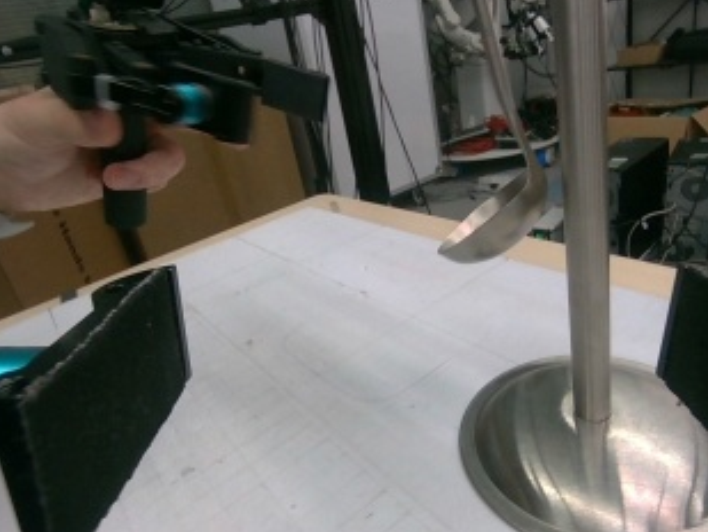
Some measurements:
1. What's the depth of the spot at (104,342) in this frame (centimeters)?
6.9 cm
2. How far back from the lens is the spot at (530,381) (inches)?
12.6 in
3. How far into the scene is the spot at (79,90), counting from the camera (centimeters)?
22.7 cm
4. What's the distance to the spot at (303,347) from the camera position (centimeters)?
42.3 cm
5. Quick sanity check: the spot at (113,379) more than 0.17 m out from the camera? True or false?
false
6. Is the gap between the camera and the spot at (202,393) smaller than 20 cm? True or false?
false
